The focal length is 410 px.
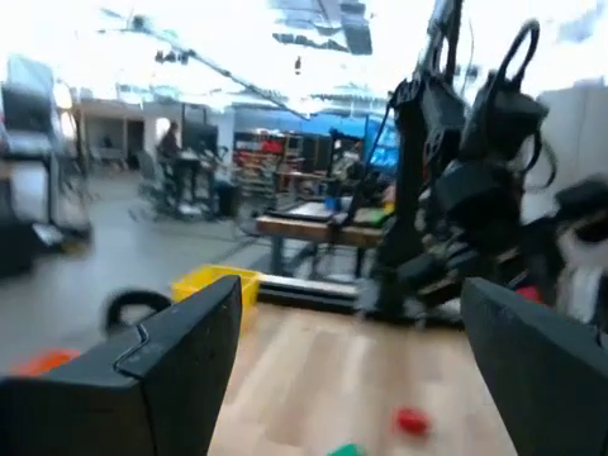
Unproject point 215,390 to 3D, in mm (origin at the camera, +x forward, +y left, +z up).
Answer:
(89, 19, -35)

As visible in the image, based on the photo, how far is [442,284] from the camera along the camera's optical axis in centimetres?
38.8

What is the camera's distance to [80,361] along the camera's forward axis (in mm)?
65

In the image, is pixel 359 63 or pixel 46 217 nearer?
pixel 46 217

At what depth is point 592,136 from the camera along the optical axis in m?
0.560

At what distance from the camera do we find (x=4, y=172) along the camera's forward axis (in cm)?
349.6

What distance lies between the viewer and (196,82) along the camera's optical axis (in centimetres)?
466.2

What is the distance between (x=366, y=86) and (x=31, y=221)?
11.022 feet

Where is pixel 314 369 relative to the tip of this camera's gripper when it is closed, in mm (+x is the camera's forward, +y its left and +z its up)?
(431, -1, -167)

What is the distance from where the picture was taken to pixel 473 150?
382 mm

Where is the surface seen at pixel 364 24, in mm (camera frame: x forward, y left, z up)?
(4239, -627, 2112)

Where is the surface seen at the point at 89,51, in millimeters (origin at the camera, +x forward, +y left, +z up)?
(4426, 2292, 1890)

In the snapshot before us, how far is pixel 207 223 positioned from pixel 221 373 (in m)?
4.824

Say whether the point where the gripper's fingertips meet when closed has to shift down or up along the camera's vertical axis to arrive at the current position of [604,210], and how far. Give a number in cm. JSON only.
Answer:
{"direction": "up", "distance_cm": 3.5}

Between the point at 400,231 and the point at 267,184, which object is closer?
the point at 400,231

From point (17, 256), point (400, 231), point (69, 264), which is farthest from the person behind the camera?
point (69, 264)

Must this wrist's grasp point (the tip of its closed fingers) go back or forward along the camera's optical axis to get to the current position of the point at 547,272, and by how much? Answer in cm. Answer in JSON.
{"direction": "forward", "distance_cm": 21.1}

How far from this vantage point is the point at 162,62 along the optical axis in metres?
4.643

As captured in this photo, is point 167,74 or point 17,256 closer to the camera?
point 17,256

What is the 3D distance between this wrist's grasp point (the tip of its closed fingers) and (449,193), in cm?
27.2

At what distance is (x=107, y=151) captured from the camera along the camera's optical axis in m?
4.698

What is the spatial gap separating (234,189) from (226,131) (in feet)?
2.205

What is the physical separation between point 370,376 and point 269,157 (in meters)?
4.215

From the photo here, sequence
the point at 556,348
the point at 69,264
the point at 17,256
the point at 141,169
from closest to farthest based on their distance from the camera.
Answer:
the point at 556,348
the point at 17,256
the point at 69,264
the point at 141,169

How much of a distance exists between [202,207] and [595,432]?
16.304 ft

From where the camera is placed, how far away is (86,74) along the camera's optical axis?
4510mm

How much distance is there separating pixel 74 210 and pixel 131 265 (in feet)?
2.871
